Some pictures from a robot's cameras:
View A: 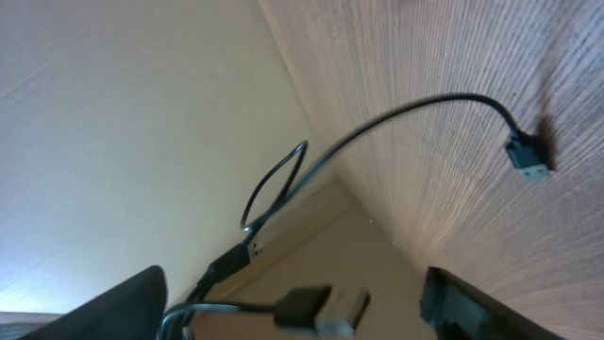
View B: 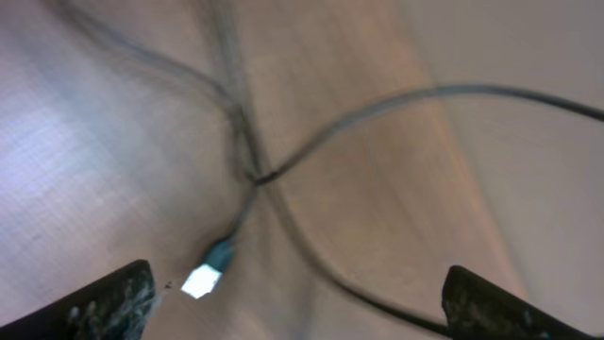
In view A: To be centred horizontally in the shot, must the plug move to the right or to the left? left
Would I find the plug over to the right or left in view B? left
